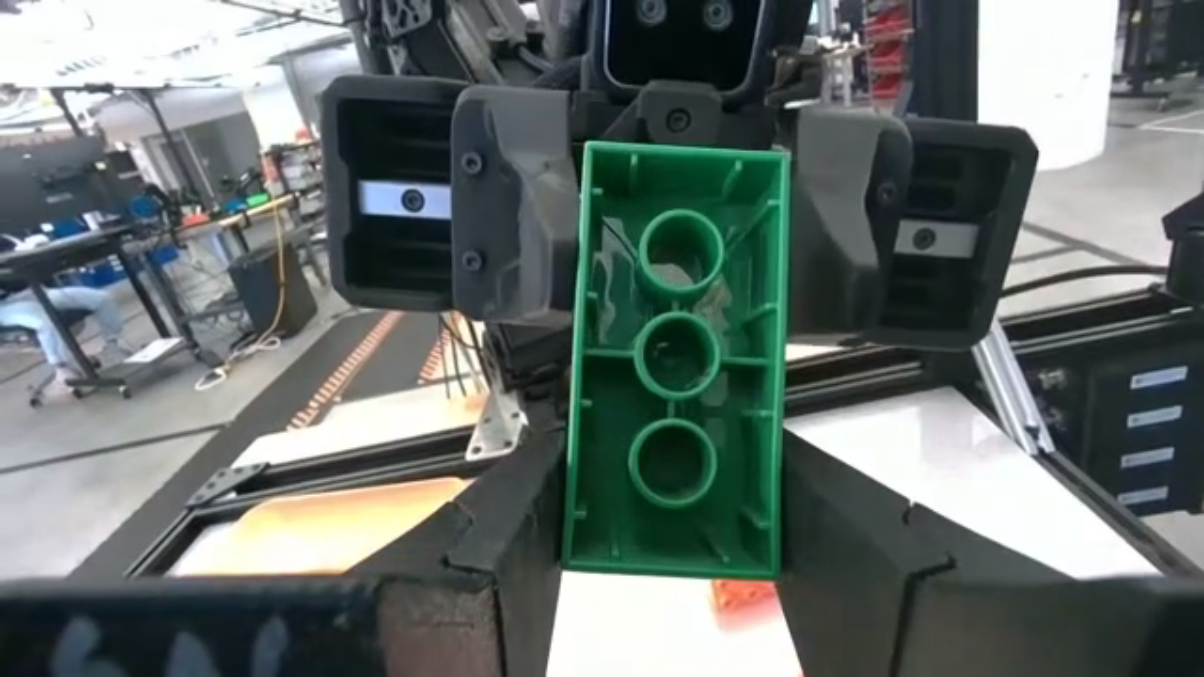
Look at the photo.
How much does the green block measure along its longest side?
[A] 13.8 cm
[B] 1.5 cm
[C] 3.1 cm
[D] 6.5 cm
[D]
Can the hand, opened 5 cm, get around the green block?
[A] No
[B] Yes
[B]
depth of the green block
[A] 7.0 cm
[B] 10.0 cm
[B]
